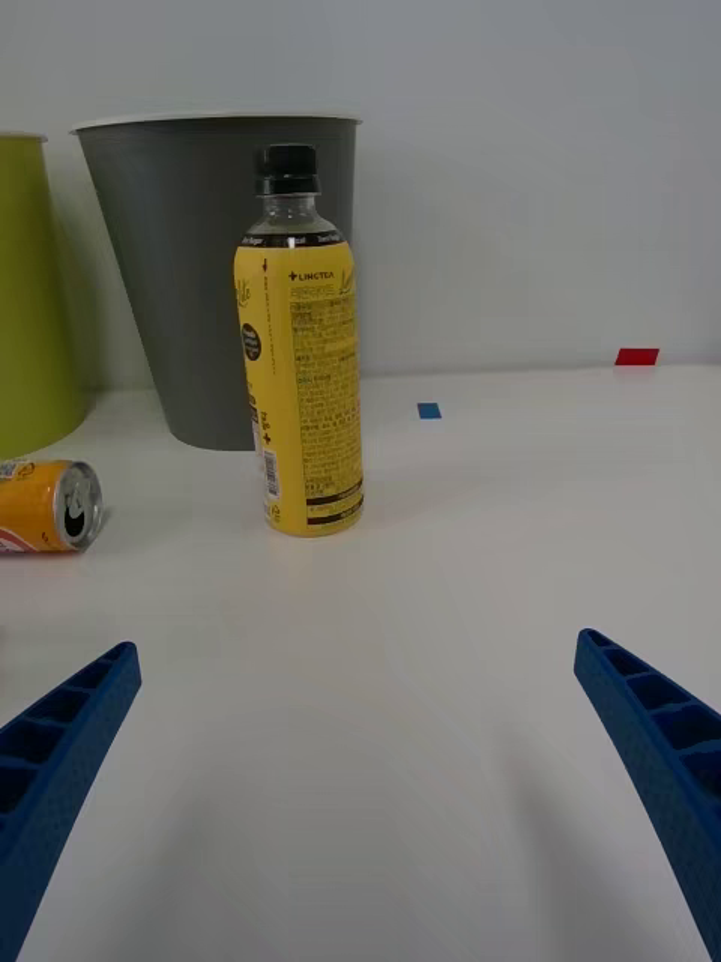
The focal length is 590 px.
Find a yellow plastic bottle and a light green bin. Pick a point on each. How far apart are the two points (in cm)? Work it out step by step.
Yellow plastic bottle: pixel (301, 353), depth ≈ 30.1 cm
Light green bin: pixel (32, 295), depth ≈ 45.4 cm
Offset across the image ≈ 23.8 cm
Depth offset = 45.4 - 30.1 = 15.3 cm
Straight-line distance = √(offset across the image² + depth offset²) = √(23.8² + 15.3²) = 28.3 cm
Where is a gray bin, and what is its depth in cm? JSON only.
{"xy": [196, 254], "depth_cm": 38.8}
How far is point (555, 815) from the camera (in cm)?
19.9
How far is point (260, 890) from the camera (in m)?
0.181
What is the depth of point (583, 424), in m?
0.498
